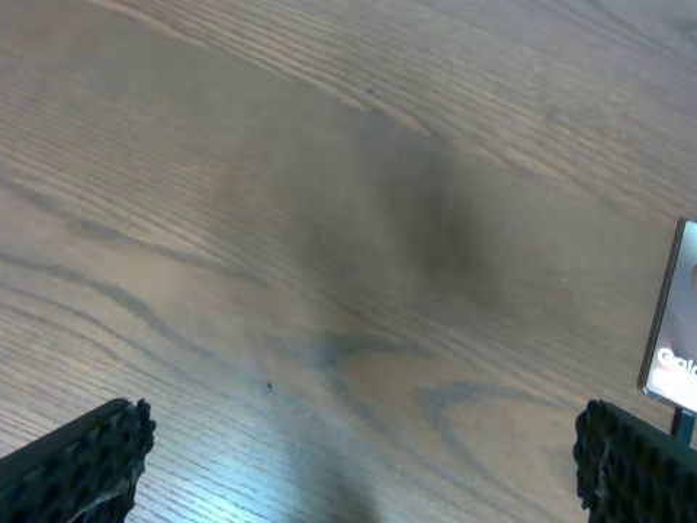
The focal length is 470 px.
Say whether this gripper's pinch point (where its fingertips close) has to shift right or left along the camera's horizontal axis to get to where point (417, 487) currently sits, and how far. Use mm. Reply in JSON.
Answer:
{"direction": "right", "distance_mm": 46}

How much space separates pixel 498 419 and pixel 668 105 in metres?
0.357

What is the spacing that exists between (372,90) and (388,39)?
64 millimetres

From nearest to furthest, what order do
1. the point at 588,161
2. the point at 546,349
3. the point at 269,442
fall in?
the point at 269,442 → the point at 546,349 → the point at 588,161

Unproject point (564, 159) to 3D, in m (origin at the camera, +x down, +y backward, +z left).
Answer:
(-0.093, -0.423, -0.197)

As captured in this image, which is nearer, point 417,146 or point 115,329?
point 115,329

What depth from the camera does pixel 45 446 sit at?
74 mm

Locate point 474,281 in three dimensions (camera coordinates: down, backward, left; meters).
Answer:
(0.016, -0.378, -0.102)

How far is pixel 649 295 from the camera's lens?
15.05 inches

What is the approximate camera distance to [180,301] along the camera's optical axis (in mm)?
360

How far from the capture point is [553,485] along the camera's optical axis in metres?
0.331

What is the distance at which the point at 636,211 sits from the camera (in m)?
0.409

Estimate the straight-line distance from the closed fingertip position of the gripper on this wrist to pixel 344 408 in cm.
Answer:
25.6

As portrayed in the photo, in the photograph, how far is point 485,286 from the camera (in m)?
0.378

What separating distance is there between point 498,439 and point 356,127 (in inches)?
11.06

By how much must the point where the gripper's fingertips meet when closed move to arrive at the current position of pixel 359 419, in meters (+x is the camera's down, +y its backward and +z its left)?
(0.079, -0.244, -0.006)

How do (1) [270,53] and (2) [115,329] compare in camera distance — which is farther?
(1) [270,53]

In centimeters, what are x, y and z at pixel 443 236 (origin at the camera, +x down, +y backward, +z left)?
(-2.1, -39.0, -7.9)

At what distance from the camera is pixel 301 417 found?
337mm

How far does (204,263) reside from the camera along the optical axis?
371mm

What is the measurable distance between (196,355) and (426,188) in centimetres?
22.7

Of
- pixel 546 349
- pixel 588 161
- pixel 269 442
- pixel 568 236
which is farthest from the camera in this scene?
pixel 588 161

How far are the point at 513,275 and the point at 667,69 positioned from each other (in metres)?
0.294

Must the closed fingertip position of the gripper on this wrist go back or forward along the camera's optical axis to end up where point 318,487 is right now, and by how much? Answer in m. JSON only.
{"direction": "forward", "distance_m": 0.228}

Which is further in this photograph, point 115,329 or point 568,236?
point 568,236

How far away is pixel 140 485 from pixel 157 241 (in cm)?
17.5

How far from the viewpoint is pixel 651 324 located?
37.4 centimetres
